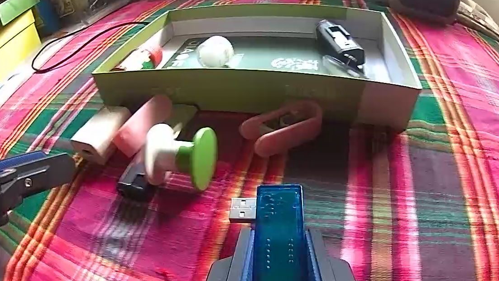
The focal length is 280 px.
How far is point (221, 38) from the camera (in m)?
0.21
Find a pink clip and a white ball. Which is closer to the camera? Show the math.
Pink clip: at (272, 139), depth ≈ 15.4 cm
White ball: at (216, 50), depth ≈ 21.1 cm
Comparison: 15.4 < 21.1
Closer to the camera: pink clip
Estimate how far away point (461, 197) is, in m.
0.14
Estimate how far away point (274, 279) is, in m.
0.11
